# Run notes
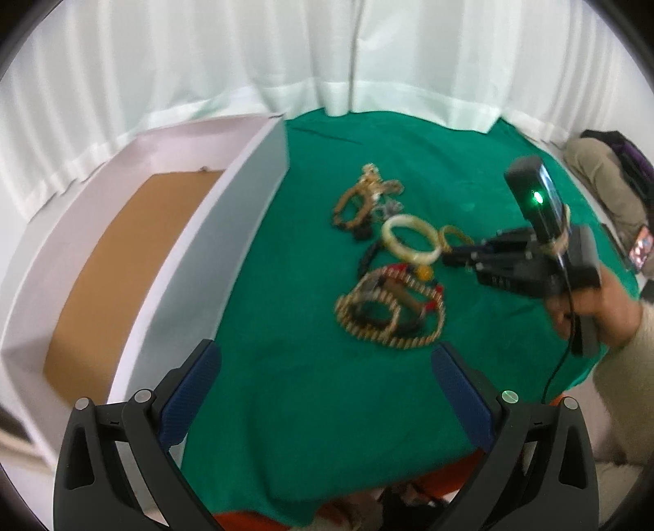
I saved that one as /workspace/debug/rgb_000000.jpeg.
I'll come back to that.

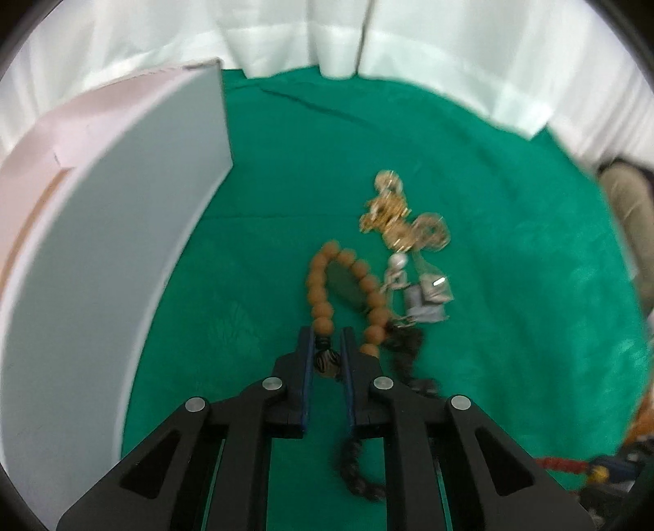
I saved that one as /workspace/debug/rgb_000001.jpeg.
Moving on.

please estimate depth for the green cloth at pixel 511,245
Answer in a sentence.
The camera sees the green cloth at pixel 511,245 at a depth of 19.7 cm.
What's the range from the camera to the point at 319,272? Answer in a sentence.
From the look of it, the point at 319,272 is 15.3 cm from the camera.
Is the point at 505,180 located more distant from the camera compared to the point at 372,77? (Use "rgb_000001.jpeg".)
no
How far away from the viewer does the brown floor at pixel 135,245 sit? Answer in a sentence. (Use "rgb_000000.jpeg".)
Measured from the camera, the brown floor at pixel 135,245 is 30.0 cm away.
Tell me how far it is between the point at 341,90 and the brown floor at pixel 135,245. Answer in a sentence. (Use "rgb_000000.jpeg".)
The point at 341,90 and the brown floor at pixel 135,245 sit about 52.7 cm from each other.
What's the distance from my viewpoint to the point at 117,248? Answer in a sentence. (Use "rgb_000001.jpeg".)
The point at 117,248 sits 9.0 cm from the camera.
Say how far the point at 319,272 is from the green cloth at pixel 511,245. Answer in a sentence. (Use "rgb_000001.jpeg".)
The distance from the point at 319,272 to the green cloth at pixel 511,245 is 19.3 cm.
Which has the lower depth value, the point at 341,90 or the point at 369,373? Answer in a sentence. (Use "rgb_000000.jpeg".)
For the point at 341,90 versus the point at 369,373, closer to the camera is the point at 369,373.
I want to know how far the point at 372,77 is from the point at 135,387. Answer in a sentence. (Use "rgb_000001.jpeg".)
A string stretched from the point at 372,77 to the point at 135,387 would measure 49.0 cm.
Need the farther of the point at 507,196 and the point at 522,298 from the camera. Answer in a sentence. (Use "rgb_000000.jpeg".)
Comparing the point at 522,298 and the point at 507,196, the more distant object is the point at 507,196.
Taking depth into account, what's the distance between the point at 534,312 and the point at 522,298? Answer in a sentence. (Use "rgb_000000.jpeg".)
The real-world distance between the point at 534,312 and the point at 522,298 is approximately 2.7 cm.
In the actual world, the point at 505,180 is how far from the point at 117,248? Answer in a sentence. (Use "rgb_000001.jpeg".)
As the crow flies, the point at 505,180 to the point at 117,248 is 37.8 cm.
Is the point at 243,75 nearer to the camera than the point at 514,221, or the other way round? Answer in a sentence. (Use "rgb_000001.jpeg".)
Between the point at 514,221 and the point at 243,75, the one closer to the camera is the point at 514,221.
